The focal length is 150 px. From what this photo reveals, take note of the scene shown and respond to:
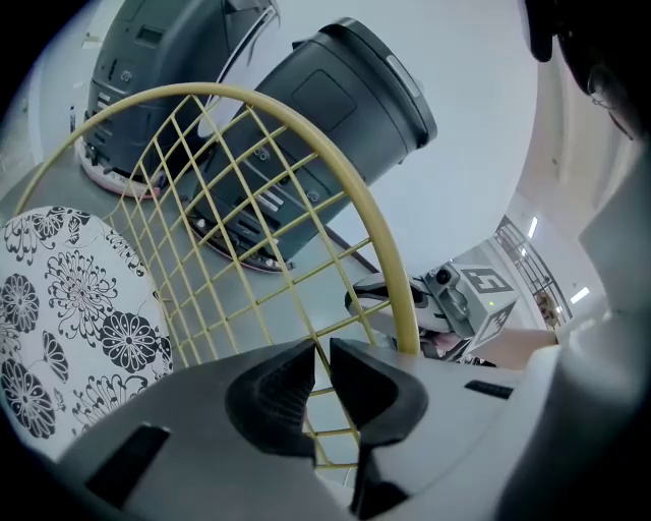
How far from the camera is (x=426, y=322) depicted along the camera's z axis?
0.12 metres

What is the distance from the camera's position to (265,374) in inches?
2.38

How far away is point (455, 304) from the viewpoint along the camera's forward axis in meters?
0.13

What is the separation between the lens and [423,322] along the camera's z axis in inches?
4.74

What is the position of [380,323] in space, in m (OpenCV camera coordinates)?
(0.052, 0.056, 0.131)

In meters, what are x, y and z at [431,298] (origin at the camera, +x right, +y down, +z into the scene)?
(0.120, 0.041, 0.150)

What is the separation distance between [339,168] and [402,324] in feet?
0.35

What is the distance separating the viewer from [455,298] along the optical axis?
0.13m

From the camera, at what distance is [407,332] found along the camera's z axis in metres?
0.07

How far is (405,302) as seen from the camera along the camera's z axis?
7.2 cm

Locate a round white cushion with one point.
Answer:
[71,305]

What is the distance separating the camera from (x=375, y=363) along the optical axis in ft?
0.21

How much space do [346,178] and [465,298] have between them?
17.0 cm
